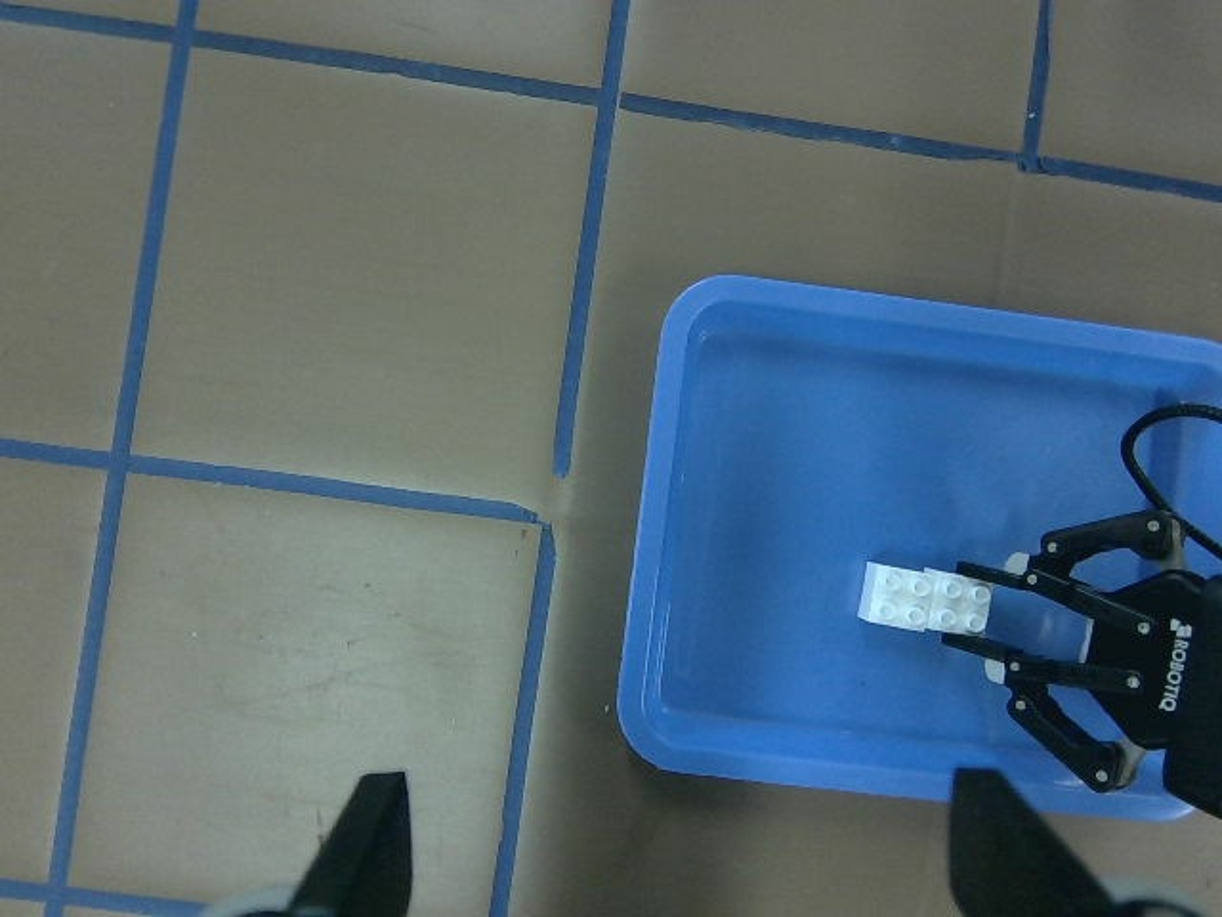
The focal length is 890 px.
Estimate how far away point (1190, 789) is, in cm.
33.5
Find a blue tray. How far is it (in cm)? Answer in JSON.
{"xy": [837, 430], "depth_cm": 49.5}
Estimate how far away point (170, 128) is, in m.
0.47
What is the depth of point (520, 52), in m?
0.47
